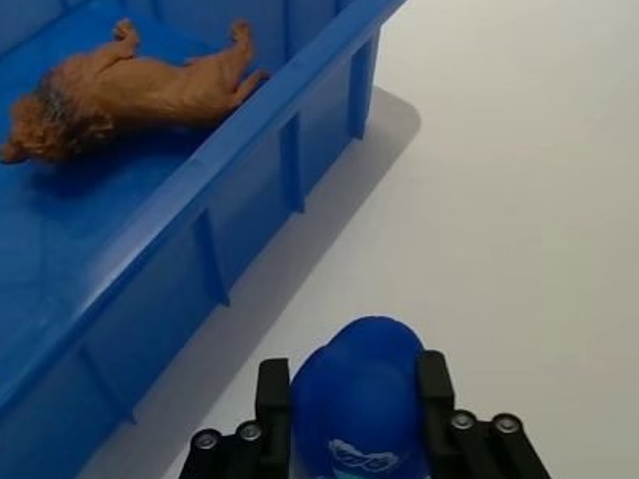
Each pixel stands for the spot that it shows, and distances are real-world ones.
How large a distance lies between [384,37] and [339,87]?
3.96 inches

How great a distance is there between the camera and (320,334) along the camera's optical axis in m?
0.208

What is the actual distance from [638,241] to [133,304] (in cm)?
18.4

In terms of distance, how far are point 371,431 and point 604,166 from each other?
167 mm

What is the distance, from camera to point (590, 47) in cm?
30.5

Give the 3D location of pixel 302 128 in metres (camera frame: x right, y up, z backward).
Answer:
(-0.005, 0.036, -0.204)

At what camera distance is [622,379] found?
202mm

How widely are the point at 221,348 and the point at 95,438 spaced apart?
4.6cm

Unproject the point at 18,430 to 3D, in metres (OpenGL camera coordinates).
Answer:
(-0.066, -0.042, -0.140)

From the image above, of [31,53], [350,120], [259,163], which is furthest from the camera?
[31,53]

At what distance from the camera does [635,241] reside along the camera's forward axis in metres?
0.235

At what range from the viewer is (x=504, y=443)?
0.468ft

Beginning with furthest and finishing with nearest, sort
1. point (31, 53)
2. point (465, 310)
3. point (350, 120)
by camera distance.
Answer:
1. point (31, 53)
2. point (350, 120)
3. point (465, 310)

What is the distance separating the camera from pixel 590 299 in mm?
219

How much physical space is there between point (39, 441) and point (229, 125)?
9.0cm

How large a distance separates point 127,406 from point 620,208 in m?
0.194

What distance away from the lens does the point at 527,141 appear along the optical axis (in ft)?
0.869

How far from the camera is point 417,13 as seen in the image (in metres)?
0.318

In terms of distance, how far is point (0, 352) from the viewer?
12.8cm

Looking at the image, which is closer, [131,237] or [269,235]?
[131,237]

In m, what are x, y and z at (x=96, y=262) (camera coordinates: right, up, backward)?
(-0.050, -0.005, -0.142)

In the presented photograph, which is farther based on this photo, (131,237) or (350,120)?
(350,120)

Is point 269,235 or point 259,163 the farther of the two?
point 269,235
